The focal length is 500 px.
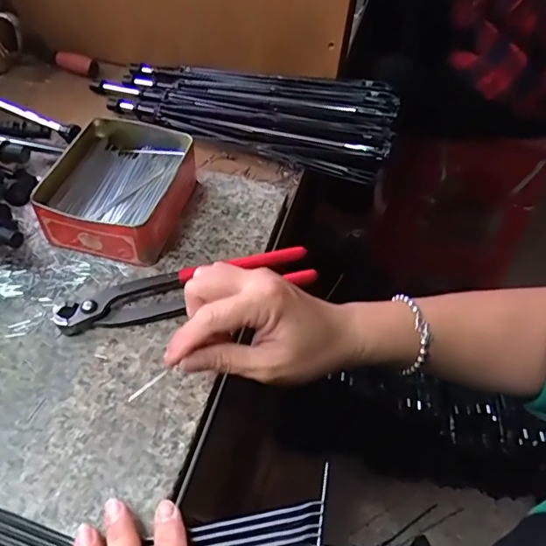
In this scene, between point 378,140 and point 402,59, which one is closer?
point 378,140

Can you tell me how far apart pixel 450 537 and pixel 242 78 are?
0.989 meters

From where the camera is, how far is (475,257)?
1.668 metres

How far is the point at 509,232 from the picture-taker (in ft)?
5.187

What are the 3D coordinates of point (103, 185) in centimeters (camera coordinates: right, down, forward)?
(-14.8, -7.7, 43.9)

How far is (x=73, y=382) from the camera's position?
347 mm

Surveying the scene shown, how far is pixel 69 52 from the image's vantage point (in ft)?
2.018

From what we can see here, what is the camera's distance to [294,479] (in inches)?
43.10

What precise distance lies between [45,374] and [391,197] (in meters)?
1.135

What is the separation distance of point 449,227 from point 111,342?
4.369 ft

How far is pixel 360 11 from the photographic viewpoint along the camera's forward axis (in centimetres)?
70.8

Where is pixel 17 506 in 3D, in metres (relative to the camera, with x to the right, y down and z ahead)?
(-0.151, 0.138, 0.297)

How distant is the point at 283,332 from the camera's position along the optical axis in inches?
11.86

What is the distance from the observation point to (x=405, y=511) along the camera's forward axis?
107.0 cm

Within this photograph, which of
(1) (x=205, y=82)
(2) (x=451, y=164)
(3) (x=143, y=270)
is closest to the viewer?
(3) (x=143, y=270)

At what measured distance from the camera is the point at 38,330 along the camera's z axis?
0.369 meters

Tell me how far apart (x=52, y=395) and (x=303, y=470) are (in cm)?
86.0

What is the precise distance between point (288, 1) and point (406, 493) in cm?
100.2

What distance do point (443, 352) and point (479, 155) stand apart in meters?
0.918

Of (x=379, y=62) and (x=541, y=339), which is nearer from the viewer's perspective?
(x=541, y=339)

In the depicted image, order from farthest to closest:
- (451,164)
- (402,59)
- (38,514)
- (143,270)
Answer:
(451,164) > (402,59) > (143,270) > (38,514)

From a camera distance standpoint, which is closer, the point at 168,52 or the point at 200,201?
the point at 200,201

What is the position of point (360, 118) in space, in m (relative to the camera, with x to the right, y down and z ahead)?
(0.087, -0.153, 0.498)
